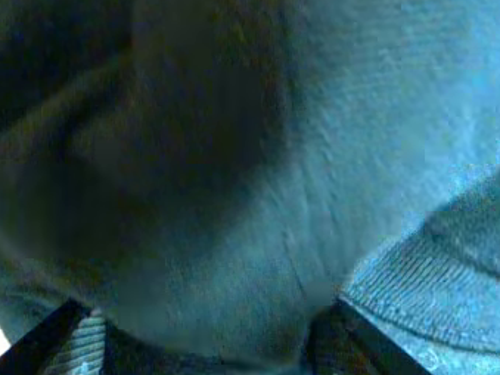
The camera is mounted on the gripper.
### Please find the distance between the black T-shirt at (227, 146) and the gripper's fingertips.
37 millimetres.

